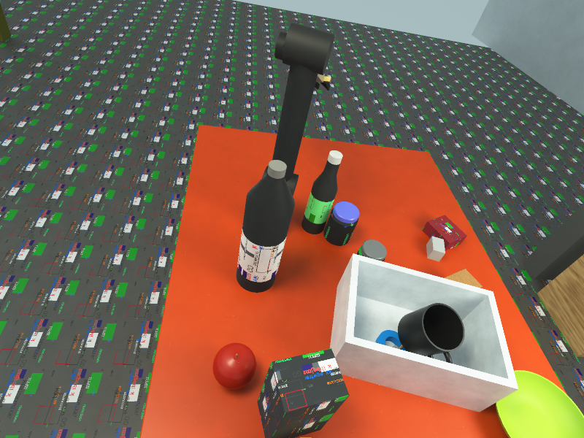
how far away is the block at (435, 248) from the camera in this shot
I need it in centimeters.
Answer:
approximately 93.1 cm
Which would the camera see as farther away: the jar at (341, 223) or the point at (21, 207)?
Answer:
the point at (21, 207)
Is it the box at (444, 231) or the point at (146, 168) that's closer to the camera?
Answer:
the box at (444, 231)
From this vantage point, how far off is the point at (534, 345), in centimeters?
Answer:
approximately 82.0 cm
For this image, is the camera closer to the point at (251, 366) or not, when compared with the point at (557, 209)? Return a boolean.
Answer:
true
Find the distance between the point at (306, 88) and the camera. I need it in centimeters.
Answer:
approximately 64.5 cm
